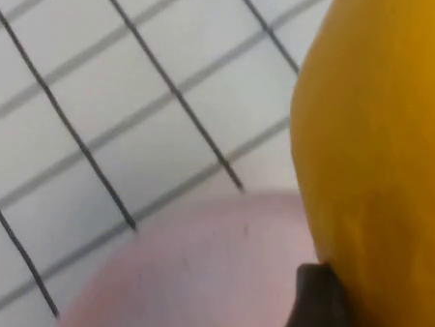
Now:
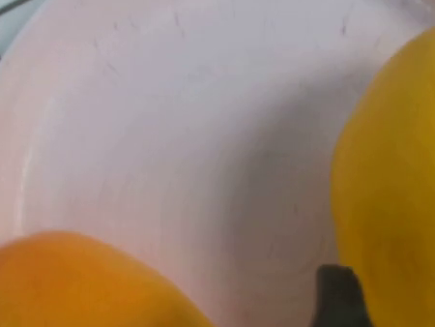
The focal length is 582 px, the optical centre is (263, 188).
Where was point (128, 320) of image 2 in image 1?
out of view
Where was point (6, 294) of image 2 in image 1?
out of view
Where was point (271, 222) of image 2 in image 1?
out of view
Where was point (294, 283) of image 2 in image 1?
out of view
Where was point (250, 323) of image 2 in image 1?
out of view
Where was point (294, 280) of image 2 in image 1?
out of view
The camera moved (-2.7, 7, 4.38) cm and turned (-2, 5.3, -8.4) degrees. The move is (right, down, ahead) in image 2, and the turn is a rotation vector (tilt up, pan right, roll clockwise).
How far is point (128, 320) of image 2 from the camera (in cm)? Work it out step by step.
Match in image 1: out of view, so can't triangulate
Depth ≈ 13.3 cm
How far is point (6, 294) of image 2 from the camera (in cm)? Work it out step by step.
Match in image 1: out of view, so can't triangulate
Depth ≈ 13.1 cm
